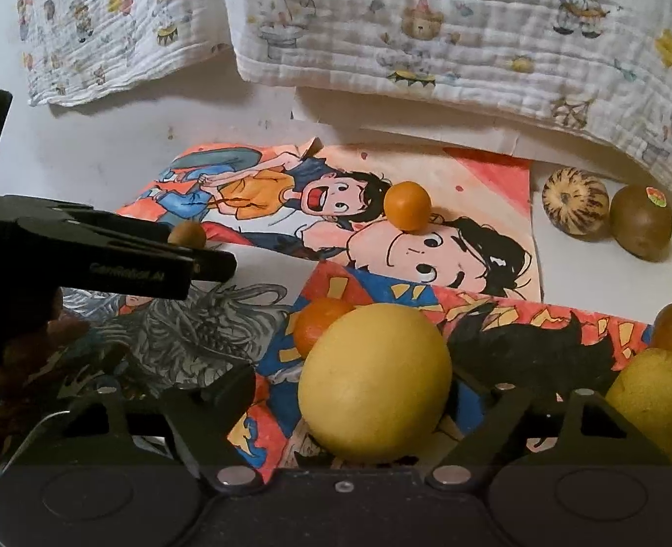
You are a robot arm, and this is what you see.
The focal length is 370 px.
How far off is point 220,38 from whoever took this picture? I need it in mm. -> 287 millimetres
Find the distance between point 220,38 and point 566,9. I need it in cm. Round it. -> 30 centimetres
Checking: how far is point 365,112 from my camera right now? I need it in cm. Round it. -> 29 centimetres
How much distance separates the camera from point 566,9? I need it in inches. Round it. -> 7 inches
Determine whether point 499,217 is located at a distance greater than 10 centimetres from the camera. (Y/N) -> Y
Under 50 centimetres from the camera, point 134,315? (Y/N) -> Y
